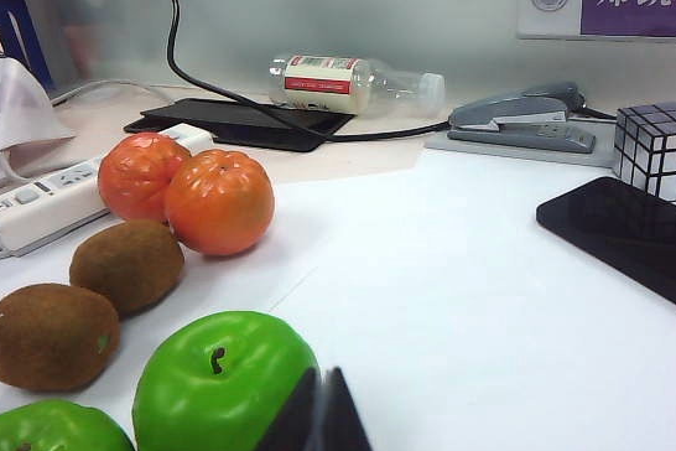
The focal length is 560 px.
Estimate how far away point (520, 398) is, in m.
0.285
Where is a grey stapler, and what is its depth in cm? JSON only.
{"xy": [529, 119], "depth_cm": 52.0}
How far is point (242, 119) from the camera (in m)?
0.646
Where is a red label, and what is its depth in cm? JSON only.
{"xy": [327, 86], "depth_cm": 62.3}
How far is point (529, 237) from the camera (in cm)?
40.6
